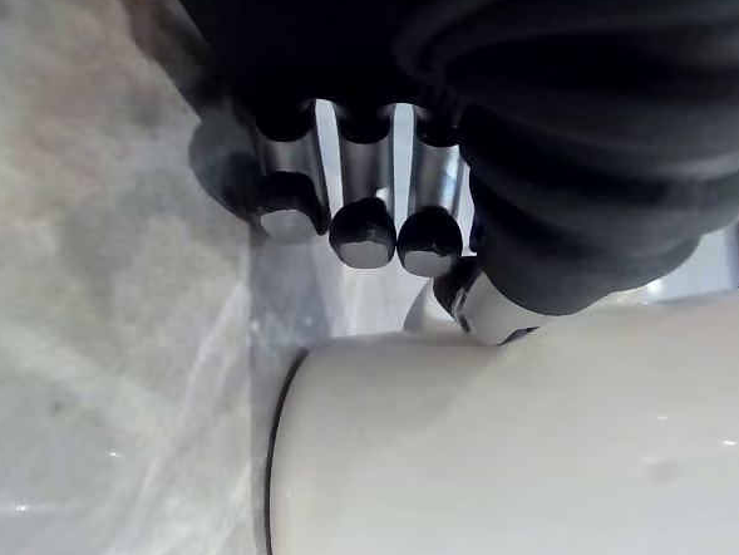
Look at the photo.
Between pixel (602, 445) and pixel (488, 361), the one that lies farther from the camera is pixel (488, 361).
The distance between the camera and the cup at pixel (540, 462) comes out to 9 centimeters.
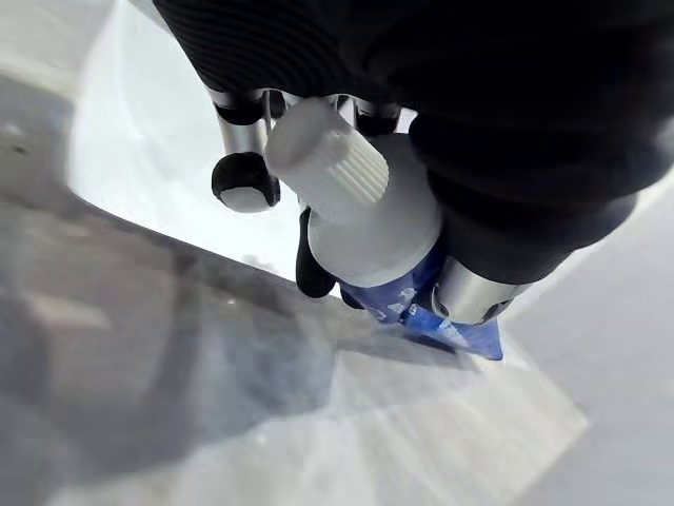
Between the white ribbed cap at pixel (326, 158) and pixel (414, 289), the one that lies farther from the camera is pixel (414, 289).
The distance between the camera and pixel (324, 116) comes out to 7 centimeters.
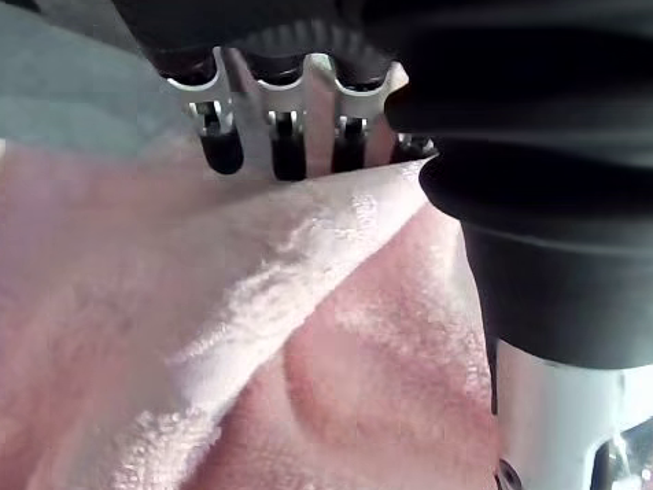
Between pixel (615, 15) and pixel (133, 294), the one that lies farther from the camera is pixel (133, 294).
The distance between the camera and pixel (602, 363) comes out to 7 centimeters.
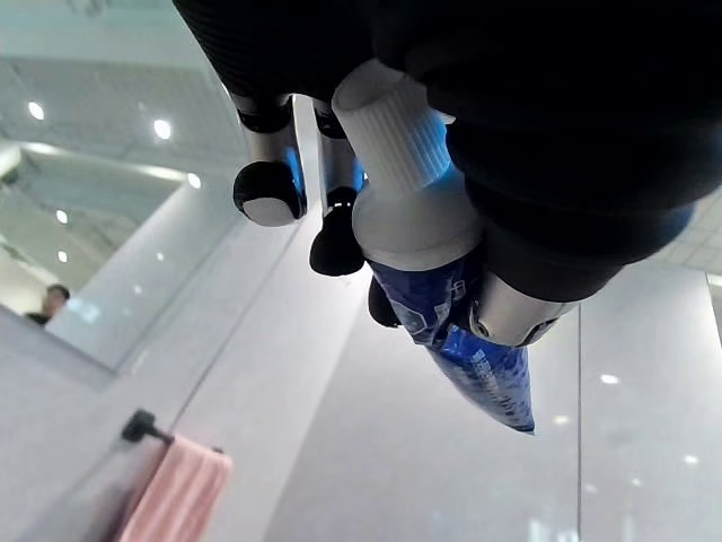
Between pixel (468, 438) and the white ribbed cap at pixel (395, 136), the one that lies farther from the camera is pixel (468, 438).
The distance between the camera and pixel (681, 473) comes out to 91 centimeters.
